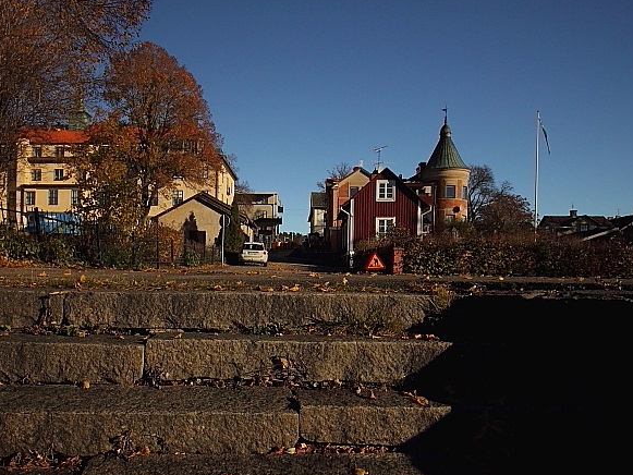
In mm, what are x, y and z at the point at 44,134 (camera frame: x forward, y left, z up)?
(15350, 8436, 3173)

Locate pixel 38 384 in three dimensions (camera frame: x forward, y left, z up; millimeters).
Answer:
(2914, 1686, -891)

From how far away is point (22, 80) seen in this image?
36.8 ft

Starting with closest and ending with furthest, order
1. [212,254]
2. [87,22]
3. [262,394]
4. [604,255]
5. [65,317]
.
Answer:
[262,394], [65,317], [87,22], [604,255], [212,254]

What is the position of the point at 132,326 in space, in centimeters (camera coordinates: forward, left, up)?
(345, 129, -62)

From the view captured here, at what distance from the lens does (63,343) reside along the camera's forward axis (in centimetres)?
298

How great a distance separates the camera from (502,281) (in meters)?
5.50

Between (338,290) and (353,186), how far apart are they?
51.5 metres

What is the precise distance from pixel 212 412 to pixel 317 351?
80cm

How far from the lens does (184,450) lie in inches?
101

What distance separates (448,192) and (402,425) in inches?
2367

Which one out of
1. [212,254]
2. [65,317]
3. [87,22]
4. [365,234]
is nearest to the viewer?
[65,317]

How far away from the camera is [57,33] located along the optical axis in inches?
475

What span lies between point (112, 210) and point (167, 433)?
13.6 metres

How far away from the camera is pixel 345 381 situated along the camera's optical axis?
3.14 metres

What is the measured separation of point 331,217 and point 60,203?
3121 cm

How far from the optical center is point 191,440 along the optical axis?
2556mm

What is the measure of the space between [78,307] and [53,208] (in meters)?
59.5

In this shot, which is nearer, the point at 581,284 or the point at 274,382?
the point at 274,382

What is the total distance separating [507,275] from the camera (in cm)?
1596

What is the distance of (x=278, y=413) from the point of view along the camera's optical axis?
2664 millimetres

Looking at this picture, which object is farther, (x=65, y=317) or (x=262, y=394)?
(x=65, y=317)

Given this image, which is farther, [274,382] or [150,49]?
[150,49]
